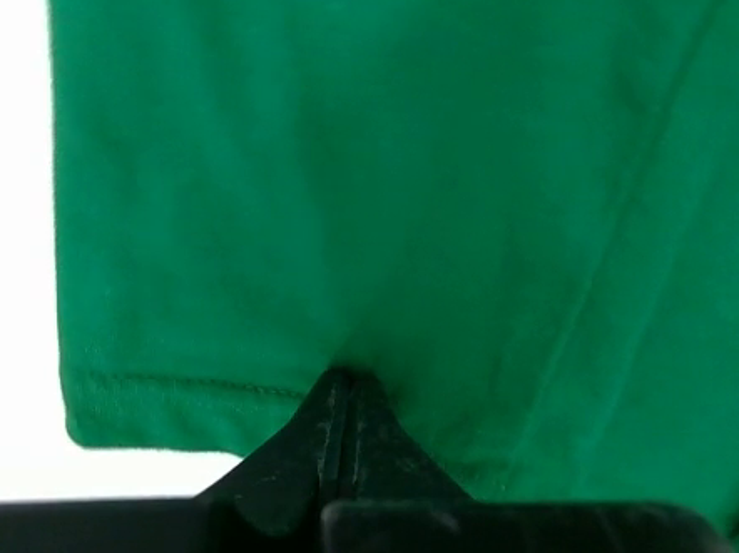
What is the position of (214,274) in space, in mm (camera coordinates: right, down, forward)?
(-32, 0, 136)

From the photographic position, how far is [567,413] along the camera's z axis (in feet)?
0.467

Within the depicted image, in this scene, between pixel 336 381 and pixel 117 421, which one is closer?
pixel 336 381

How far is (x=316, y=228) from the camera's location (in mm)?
130

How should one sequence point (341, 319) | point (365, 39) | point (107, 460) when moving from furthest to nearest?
point (107, 460) > point (341, 319) > point (365, 39)

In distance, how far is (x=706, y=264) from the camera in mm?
126

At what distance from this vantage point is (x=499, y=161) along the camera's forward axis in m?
0.122

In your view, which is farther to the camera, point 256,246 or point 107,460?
point 107,460

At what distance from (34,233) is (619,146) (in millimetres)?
121

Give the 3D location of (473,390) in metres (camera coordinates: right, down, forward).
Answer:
(0.023, 0.025, 0.142)

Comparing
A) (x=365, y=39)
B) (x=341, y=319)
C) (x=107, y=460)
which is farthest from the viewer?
(x=107, y=460)

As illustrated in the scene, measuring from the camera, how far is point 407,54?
0.114m

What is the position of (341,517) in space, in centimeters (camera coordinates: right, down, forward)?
(-0.1, 1.3, 3.4)

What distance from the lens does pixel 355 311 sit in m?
0.136

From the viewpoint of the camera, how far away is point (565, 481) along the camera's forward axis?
0.496 feet

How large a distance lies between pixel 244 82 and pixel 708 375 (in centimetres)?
11.1

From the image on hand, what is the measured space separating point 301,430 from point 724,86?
9.3 cm

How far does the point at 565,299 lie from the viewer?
13.2 centimetres

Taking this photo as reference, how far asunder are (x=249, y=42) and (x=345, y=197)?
3.2 cm

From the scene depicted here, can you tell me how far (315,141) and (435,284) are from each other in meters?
0.037

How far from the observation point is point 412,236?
0.129m

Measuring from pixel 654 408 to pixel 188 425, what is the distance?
106 millimetres
